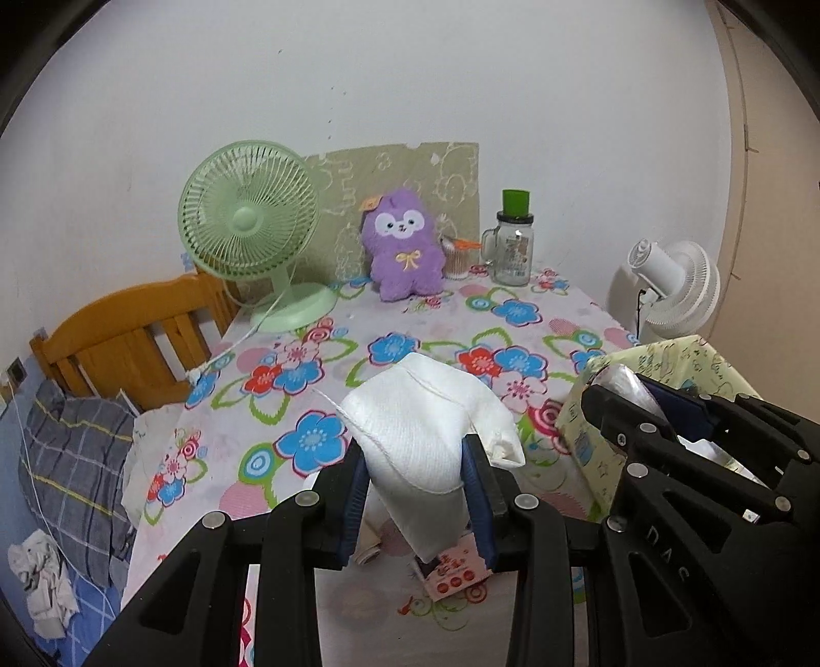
Q1. Viewing this photo the right way up, on which side of the purple plush toy does the white fan at (670,288) appear: left or right?
A1. Right

Q2. Going sideways from the left border of the picture to the white fan at (670,288), would the path cross the purple plush toy's horizontal position?
A2. Yes

Q3. Suppose the green desk fan at (250,231) and the white folded cloth pack were shifted, keeping their distances from the camera, so it looked straight through both. Which would be at the back, the white folded cloth pack or the green desk fan at (250,231)?
A3. The green desk fan

Q4. In a Cartesian frame with y pointing up over the image, would subtracting the y of the white folded cloth pack from the y of the green desk fan at (250,231) give a positive or negative number?
A4. Positive

Q5. From the viewpoint of someone looking back toward the camera, is the green lid left of the green desk fan at (250,231)?
A5. Yes

Q6. Scanning upward from the bottom edge of the image, which of the green lid or the white folded cloth pack do you hit first?
A6. The white folded cloth pack

